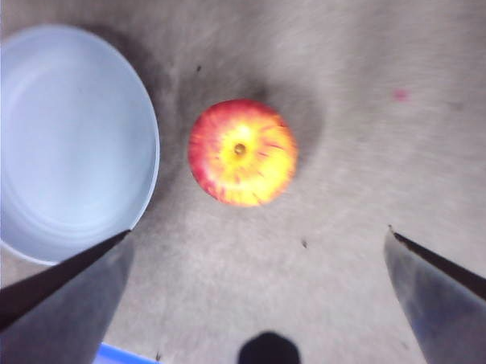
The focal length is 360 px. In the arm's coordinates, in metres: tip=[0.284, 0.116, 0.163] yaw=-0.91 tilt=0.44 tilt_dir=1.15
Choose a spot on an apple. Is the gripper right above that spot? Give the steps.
Apple: pixel (242, 149)
Going straight down, the gripper lands at: (306, 206)
Offset right in the picture ≈ -0.035 m
Offset up in the picture ≈ 0.041 m
Picture right, in the arm's axes = (cos(yaw), sin(yaw)) = (cos(-0.91), sin(-0.91)) = (0.614, -0.790)
Picture up, in the arm's axes = (-sin(yaw), cos(yaw)) = (0.790, 0.614)
Move = offset right · picture right + offset up · picture up = -0.035 · (0.614, -0.790) + 0.041 · (0.790, 0.614) = (0.011, 0.053) m
Goal = tip + move = (0.284, 0.116) + (0.011, 0.053) = (0.295, 0.169) m
Distance to move = √(0.011² + 0.053²) = 0.054 m
Lined up (within 0.02 m)? 0.054 ≥ 0.02, so no
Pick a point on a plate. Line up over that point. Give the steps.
Plate: pixel (79, 142)
Going straight down, the gripper lands at: (306, 206)
Offset right in the picture ≈ -0.208 m
Offset up in the picture ≈ 0.052 m
Picture right, in the arm's axes = (cos(yaw), sin(yaw)) = (cos(-0.91), sin(-0.91)) = (0.614, -0.790)
Picture up, in the arm's axes = (-sin(yaw), cos(yaw)) = (0.790, 0.614)
Move = offset right · picture right + offset up · picture up = -0.208 · (0.614, -0.790) + 0.052 · (0.790, 0.614) = (-0.087, 0.196) m
Goal = tip + move = (0.284, 0.116) + (-0.087, 0.196) = (0.197, 0.312) m
Distance to move = √((-0.087)² + 0.196²) = 0.214 m
Already lined up (within 0.02 m)? 0.214 ≥ 0.02, so no
